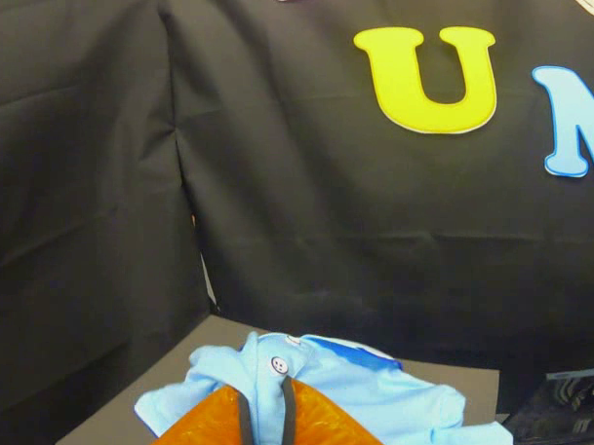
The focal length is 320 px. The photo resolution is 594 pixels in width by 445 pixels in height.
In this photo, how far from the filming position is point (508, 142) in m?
0.58

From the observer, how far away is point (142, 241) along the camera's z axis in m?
0.70

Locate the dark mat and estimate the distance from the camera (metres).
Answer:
(102, 436), 0.219 metres

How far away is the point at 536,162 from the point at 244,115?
686mm

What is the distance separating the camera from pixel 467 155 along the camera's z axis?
0.64 meters

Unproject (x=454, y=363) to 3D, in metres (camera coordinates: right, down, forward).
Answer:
(0.481, 0.467, 0.783)

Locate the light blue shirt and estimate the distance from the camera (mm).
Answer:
[371, 392], 142 mm

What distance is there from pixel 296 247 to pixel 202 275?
0.27 metres

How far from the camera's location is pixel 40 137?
0.50 m

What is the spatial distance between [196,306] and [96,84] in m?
0.72

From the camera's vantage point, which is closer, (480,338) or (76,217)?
(76,217)

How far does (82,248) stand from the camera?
596 mm

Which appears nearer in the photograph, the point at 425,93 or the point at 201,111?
the point at 425,93

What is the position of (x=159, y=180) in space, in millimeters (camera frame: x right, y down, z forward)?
(-327, -122, 714)

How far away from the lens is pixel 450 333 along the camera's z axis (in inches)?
30.11

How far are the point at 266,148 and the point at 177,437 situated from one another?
0.72 meters

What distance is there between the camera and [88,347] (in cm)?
60.4

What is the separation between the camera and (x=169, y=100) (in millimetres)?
706
